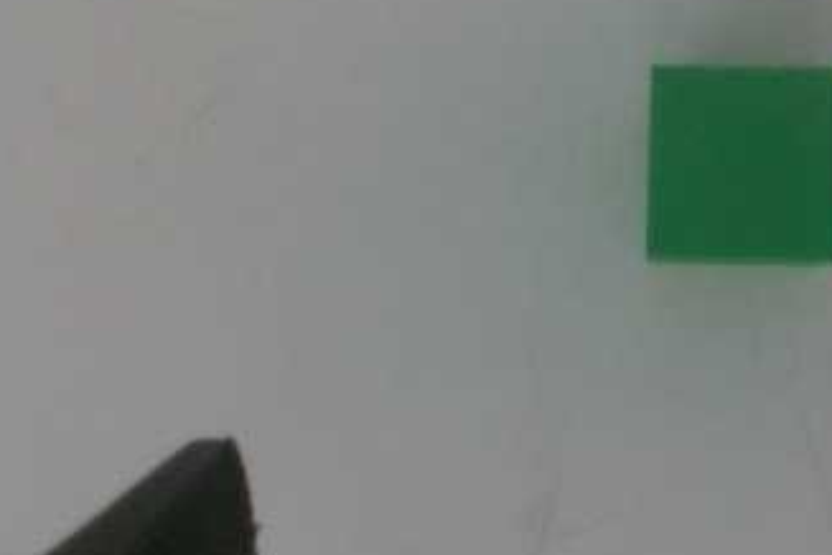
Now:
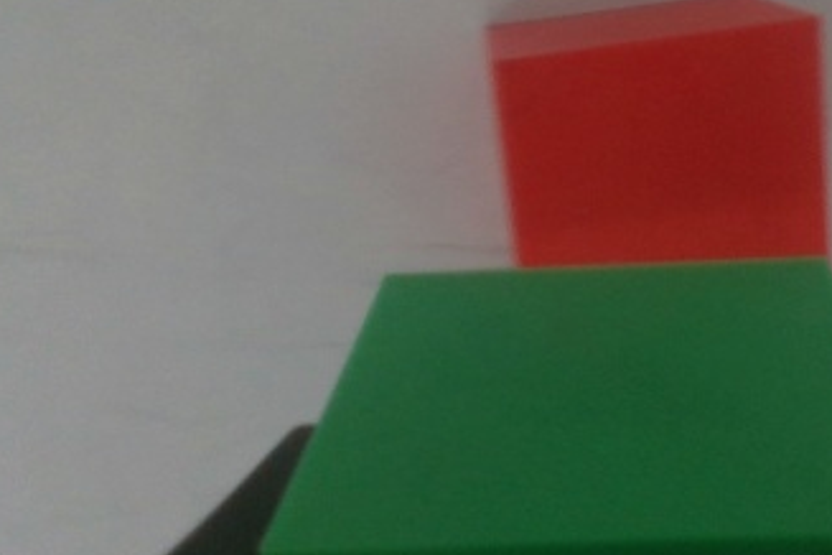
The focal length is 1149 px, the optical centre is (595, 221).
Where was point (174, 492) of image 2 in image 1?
out of view
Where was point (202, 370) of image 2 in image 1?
out of view
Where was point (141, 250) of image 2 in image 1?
out of view
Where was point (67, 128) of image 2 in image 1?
out of view
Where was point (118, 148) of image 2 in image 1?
out of view
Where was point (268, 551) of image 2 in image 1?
on the gripper
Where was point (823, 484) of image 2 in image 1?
on the gripper
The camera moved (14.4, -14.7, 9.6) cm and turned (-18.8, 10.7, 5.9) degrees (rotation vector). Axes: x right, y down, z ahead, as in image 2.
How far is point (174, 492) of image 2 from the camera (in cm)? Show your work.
In image 1: out of view, so can't triangulate
Depth ≈ 23.1 cm
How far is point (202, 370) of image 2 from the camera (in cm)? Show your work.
In image 1: out of view, so can't triangulate
Depth ≈ 22.5 cm
